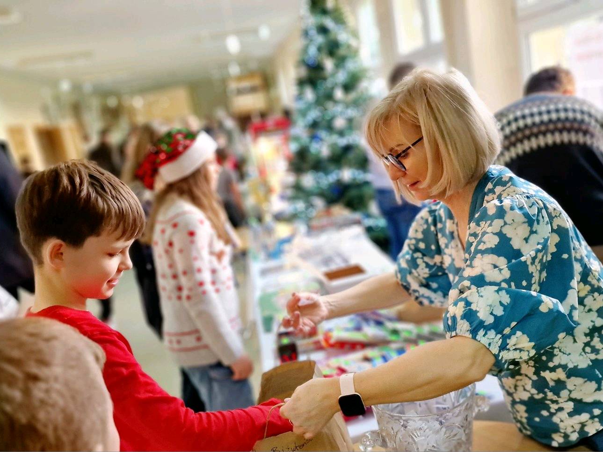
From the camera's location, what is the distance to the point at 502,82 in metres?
3.28

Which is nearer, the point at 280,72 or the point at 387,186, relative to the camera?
the point at 387,186

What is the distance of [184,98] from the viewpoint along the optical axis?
67.8 feet

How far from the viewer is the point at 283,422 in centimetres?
103

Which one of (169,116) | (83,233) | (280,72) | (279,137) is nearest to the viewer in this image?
(83,233)

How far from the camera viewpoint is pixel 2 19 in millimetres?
5410

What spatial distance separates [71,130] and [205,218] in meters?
15.8

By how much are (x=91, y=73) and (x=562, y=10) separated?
468 inches

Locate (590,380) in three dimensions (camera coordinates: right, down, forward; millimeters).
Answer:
(540, 290, 1071)

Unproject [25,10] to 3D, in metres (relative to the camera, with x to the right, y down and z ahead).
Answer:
(-2.93, -2.29, 5.72)

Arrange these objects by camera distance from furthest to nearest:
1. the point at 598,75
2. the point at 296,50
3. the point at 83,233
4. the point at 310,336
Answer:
1. the point at 296,50
2. the point at 598,75
3. the point at 310,336
4. the point at 83,233

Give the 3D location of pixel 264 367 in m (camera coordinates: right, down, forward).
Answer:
(-0.13, 0.49, 1.90)

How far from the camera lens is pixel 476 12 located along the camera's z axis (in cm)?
322

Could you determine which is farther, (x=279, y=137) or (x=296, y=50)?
(x=296, y=50)

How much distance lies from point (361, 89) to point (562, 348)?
4.56m

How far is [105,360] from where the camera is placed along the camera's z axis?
815 millimetres

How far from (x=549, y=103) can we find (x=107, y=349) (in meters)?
1.73

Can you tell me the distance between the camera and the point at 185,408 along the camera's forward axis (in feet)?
3.20

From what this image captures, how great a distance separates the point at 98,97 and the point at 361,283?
21456mm

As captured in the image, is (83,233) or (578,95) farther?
(578,95)

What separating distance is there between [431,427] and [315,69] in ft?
14.9

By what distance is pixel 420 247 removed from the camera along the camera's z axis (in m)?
1.37

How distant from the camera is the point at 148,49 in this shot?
1019 cm
